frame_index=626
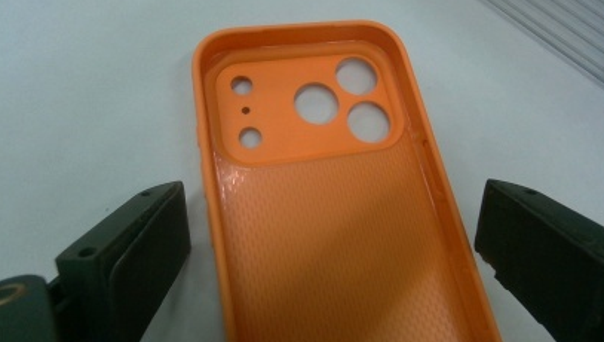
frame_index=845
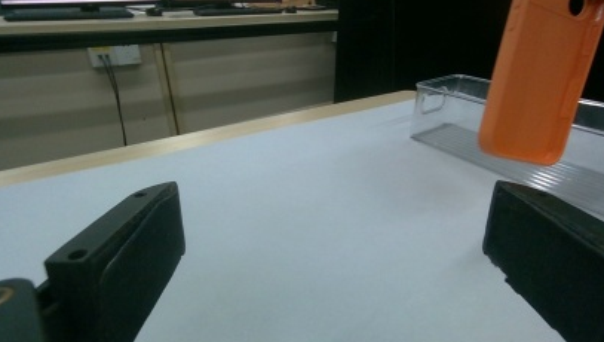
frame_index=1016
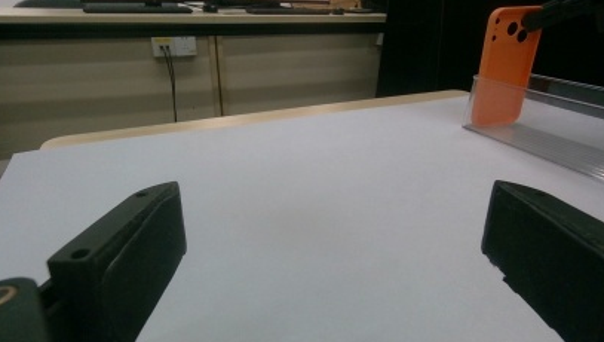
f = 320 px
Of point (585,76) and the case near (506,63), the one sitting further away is point (585,76).
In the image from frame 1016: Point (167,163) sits 34.4 centimeters from the camera.
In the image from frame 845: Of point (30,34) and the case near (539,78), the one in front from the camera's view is the case near (539,78).
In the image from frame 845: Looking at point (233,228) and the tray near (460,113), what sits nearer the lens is point (233,228).
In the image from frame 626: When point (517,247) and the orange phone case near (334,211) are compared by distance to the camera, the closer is point (517,247).
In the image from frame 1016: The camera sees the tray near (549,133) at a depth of 37.3 centimeters.
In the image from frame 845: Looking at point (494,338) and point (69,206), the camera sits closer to point (494,338).
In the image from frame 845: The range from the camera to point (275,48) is 161.5 centimeters.
